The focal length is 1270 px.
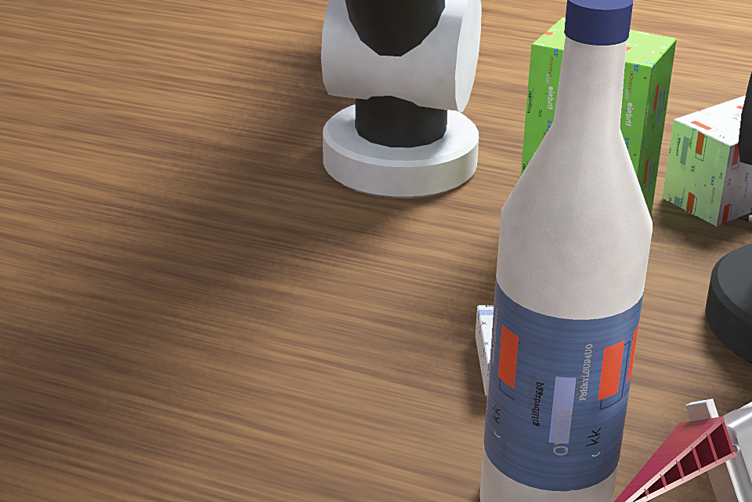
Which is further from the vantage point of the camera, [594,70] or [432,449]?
[432,449]

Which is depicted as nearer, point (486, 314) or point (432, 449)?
point (432, 449)

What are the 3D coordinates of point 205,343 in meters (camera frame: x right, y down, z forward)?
(-0.116, 0.063, 0.866)

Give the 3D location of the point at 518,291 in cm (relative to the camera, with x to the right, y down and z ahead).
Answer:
(7.1, 2.0, 63.4)

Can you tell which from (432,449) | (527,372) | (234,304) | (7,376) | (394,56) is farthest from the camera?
(394,56)

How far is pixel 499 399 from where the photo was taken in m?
0.676

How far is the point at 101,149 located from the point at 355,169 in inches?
9.42

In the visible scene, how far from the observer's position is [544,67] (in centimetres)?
91.8

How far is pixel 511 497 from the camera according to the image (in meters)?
0.695

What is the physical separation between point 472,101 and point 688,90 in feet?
0.718

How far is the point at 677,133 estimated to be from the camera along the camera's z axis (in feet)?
3.358

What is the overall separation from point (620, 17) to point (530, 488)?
0.852 ft

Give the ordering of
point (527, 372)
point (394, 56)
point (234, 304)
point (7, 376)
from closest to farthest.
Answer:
point (527, 372) < point (7, 376) < point (234, 304) < point (394, 56)

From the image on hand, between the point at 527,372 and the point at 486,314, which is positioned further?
the point at 486,314

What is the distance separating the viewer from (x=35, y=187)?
3.473 ft

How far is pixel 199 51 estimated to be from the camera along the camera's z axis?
4.358ft

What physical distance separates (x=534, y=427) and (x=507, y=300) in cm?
7.2

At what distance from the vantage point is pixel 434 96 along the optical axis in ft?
3.334

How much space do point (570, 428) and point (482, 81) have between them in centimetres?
66.5

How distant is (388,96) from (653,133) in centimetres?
22.1

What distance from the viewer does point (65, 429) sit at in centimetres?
78.3

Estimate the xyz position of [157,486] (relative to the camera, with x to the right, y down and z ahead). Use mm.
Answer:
(-127, 137, 739)

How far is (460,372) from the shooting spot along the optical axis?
84.2 cm
